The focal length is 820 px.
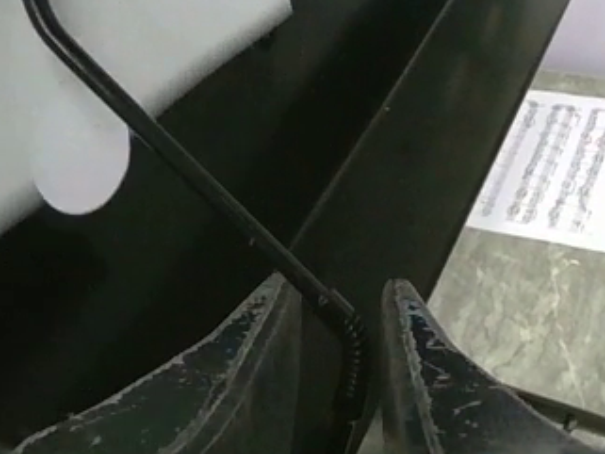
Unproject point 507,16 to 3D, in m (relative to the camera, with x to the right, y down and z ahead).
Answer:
(0.061, -0.063, 0.235)

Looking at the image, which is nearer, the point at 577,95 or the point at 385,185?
the point at 385,185

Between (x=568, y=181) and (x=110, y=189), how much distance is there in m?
0.699

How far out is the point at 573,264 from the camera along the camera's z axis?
0.709 m

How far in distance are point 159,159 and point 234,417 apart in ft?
0.253

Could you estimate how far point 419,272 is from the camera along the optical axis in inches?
6.96

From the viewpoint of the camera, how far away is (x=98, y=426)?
8.2cm

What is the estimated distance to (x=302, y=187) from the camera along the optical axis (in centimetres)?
18.2

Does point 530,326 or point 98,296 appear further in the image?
point 530,326

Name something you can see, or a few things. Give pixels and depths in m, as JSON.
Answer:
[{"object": "microphone stand", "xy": [142, 117], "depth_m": 0.138}]

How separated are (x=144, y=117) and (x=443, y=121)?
0.093 metres

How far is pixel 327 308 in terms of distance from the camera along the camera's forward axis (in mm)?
162

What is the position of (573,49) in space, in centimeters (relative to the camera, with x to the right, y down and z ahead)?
(31.3, -20.4, 90.7)

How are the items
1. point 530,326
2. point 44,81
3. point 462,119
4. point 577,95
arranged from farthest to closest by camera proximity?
point 577,95, point 530,326, point 462,119, point 44,81

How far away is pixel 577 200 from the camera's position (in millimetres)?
757

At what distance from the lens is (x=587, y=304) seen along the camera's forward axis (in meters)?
0.678

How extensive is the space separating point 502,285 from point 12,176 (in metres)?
0.629

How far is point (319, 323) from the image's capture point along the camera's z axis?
0.522 feet
